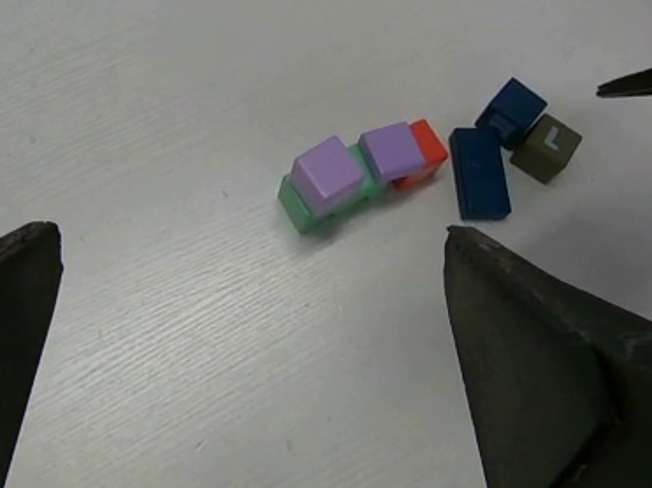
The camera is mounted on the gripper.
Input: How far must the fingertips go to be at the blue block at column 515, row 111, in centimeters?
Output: 34.2 cm
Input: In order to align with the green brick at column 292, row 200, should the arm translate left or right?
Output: right
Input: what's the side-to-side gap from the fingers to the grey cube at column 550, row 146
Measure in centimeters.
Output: right by 18.0 cm
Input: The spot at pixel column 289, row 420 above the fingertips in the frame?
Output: no
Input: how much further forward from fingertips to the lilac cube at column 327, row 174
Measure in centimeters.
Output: 15.4 cm
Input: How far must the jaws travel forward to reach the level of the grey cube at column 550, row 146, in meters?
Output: 0.205 m
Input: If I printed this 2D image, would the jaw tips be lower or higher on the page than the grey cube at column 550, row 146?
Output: lower
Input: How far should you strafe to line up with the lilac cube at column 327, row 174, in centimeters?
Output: right by 3.4 cm
